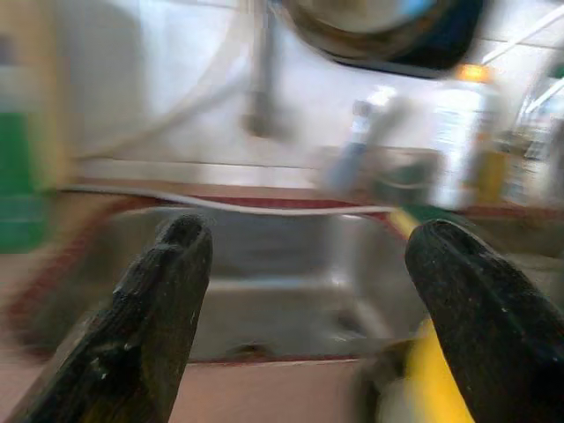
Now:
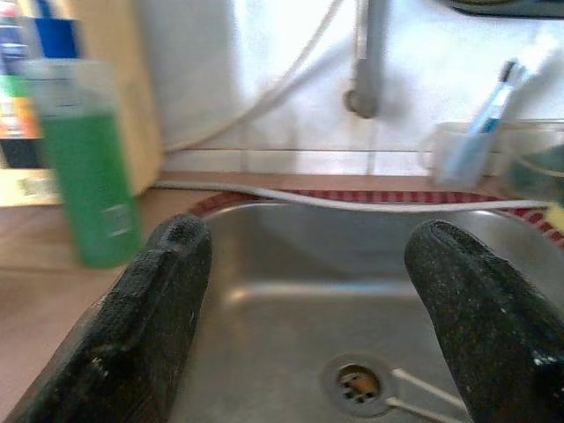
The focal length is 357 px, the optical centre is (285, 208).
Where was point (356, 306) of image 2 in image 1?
[253, 299]
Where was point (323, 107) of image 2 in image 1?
[226, 126]
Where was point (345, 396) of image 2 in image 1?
hidden
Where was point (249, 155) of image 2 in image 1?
[157, 165]
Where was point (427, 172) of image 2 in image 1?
[312, 185]
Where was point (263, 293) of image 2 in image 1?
hidden
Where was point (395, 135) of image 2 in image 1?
[286, 154]
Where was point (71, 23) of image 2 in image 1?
out of view
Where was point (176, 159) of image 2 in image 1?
[82, 165]
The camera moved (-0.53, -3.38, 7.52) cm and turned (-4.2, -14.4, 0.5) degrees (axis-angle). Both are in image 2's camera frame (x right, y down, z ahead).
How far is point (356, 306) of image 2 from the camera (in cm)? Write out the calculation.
In image 1: (253, 299)
Lens distortion: small
Without the rotation = (253, 299) rotated by (4.2, 14.4, -0.5) degrees = (344, 272)
Disparity in y = 272 - 306 = -34 px
Pixels from centre = 272 - 208 = 64 px
Depth = (focal length · move down - pixels from centre · move ahead) / disparity = (357 · (-3.38) - 64 · 7.52) / (-34) = (-1206.66 - 481.28) / (-34) = -1687.94 / (-34) = 49.6 cm
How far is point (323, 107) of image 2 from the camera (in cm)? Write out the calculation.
In image 1: (226, 126)
Lens distortion: small
Without the rotation = (226, 126) rotated by (4.2, 14.4, -0.5) degrees = (315, 99)
Disparity in x = 315 - 323 = -8 px, too small to triangulate
Estimated depth ≈ 50.1 cm
